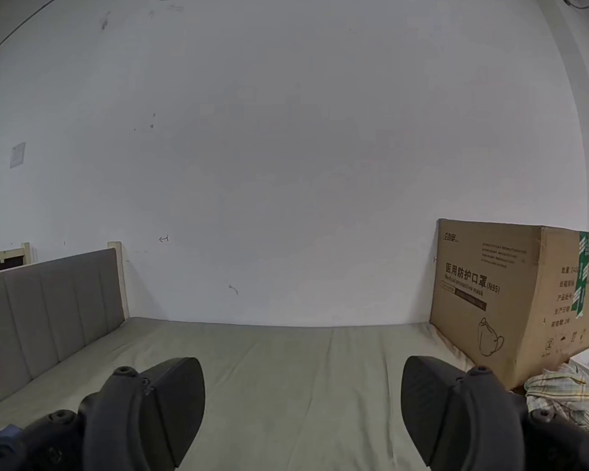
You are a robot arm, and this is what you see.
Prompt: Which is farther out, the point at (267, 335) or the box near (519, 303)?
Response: The point at (267, 335).

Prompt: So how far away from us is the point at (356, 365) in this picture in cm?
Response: 76.5 centimetres.

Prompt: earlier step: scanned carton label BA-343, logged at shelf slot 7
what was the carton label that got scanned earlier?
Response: BA-343

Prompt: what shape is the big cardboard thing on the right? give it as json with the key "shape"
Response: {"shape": "rectangular box"}

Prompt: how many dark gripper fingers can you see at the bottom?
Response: there are two dark gripper fingers.

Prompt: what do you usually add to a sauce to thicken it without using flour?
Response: a cornstarch slurry

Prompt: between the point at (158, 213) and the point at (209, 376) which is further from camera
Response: The point at (158, 213).

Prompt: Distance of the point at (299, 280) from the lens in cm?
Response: 109.9 centimetres.

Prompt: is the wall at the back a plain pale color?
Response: yes, it is

